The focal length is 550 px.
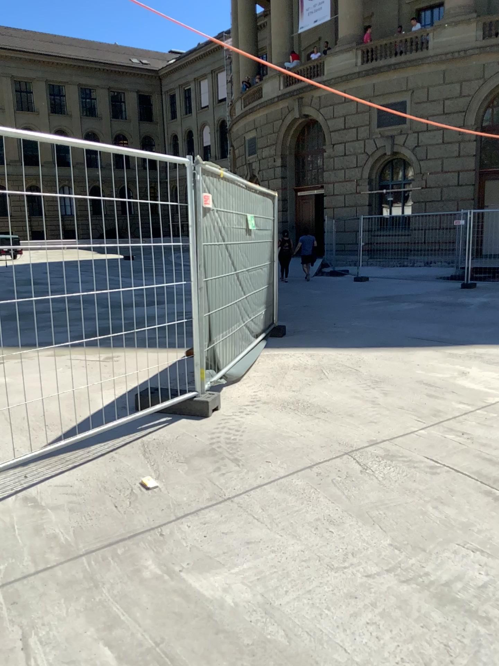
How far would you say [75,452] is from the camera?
3695 mm

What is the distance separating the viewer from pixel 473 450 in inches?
144

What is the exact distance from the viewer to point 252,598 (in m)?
2.21

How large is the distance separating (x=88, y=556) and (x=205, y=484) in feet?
2.81

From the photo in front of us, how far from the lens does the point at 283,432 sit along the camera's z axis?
3998 millimetres

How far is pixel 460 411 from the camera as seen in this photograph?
4.40 meters

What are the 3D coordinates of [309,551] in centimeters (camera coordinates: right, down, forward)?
(27, 101, 252)

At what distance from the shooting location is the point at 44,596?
7.38 ft

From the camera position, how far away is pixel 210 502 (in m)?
2.99

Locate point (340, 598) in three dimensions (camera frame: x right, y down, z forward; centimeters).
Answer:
(36, 106, 220)

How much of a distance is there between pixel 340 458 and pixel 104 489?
57.5 inches

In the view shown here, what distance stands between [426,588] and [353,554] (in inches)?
13.8

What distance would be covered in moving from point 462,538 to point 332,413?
1.85 m

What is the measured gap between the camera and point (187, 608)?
2.16m

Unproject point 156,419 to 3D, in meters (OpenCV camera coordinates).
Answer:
(-0.73, 0.67, 4.25)

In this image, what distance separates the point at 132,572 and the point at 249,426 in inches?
72.0

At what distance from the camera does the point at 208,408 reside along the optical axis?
4492mm
